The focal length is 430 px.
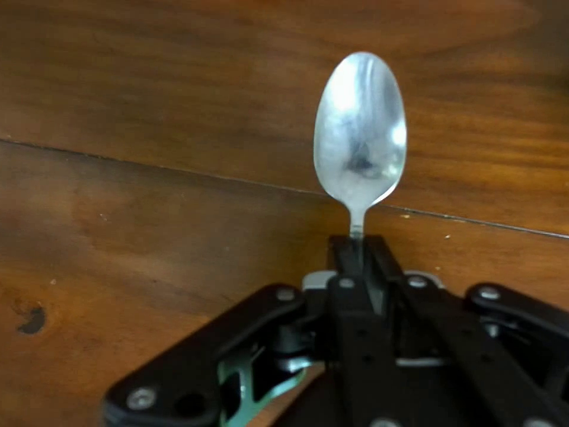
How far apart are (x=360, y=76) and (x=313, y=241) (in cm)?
9.6

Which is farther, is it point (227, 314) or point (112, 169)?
point (112, 169)

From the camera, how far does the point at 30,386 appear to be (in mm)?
249

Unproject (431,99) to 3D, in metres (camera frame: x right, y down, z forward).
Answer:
(0.076, -0.059, 0.226)

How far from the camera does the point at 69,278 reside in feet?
0.800

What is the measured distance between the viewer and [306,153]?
0.760 feet

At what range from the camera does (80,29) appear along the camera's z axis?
0.774 ft

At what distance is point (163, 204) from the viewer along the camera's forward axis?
23.8 centimetres

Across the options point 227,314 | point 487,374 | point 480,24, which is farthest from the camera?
point 480,24

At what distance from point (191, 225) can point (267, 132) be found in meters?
0.065

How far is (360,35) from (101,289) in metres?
0.197

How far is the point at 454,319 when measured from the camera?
0.102m

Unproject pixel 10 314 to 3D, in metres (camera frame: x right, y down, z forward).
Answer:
(-0.157, 0.058, 0.247)

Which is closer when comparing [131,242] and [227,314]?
[227,314]

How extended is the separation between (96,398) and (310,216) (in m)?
0.160

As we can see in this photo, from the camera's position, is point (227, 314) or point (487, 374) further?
point (227, 314)

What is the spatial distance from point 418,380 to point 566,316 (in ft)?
0.159

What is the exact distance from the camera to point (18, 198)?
24.3cm

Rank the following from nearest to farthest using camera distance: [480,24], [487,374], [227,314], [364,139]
[487,374], [227,314], [364,139], [480,24]

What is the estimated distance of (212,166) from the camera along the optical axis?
235mm

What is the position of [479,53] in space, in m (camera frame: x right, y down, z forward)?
(0.100, -0.082, 0.224)

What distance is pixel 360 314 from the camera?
105 mm

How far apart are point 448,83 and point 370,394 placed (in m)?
0.192
